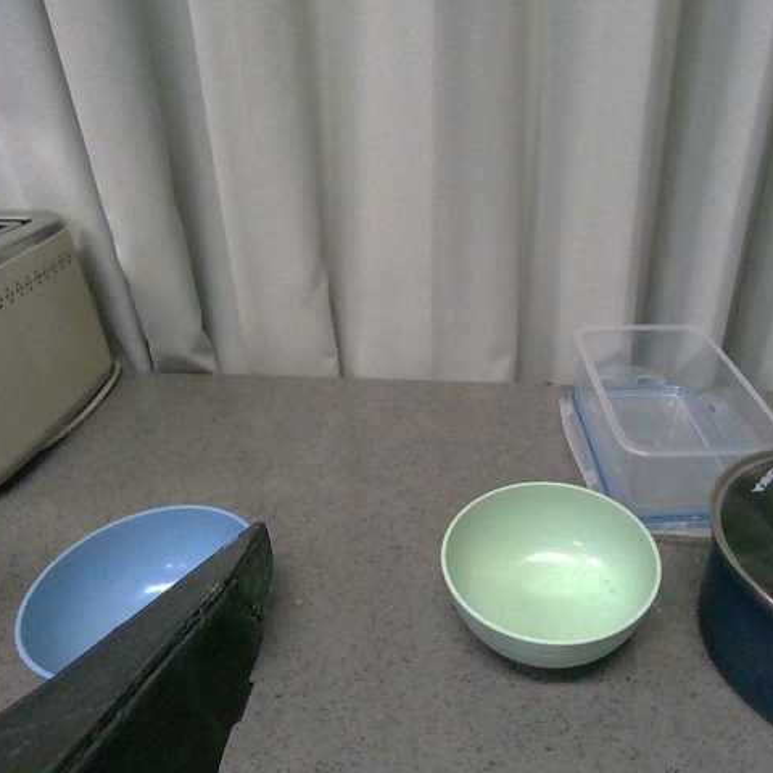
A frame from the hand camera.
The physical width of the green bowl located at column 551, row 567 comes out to 5.0 inches.
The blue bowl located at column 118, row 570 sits 16.5 inches from the camera.
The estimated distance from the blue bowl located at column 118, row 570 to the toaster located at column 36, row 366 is 9.8 inches.
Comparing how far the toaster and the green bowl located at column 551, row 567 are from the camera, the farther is the toaster.
